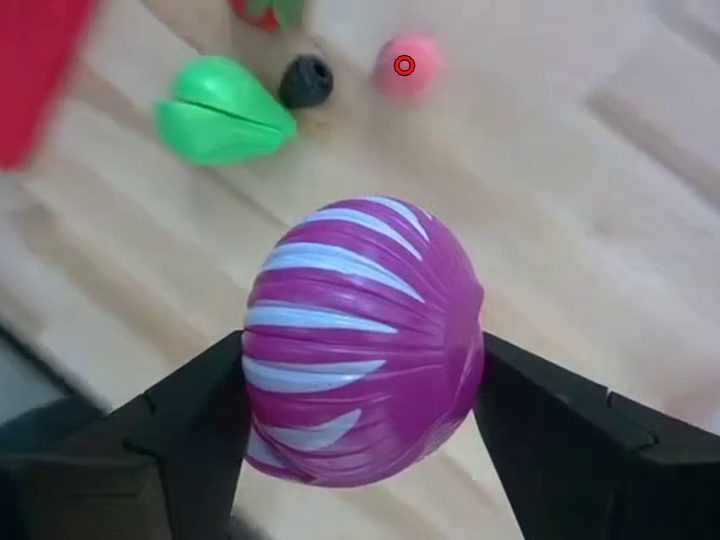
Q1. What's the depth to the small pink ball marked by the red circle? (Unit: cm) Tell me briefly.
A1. I'd say 20.0 cm.

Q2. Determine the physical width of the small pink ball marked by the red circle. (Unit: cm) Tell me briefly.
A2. Probably around 2.5 cm.

